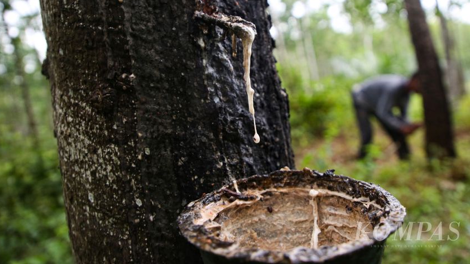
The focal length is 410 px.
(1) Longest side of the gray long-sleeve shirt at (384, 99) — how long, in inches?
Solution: Approx. 27.7 inches.
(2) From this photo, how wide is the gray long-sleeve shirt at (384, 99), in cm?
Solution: Approx. 50.0 centimetres.
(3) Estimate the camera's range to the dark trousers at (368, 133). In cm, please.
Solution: Approx. 457.0 centimetres.
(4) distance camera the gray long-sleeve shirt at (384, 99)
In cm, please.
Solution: Approx. 435.7 centimetres.
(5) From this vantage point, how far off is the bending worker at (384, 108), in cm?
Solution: Approx. 430.8 centimetres.
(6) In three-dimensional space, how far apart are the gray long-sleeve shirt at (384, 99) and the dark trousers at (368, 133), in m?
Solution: Approx. 0.451 metres.
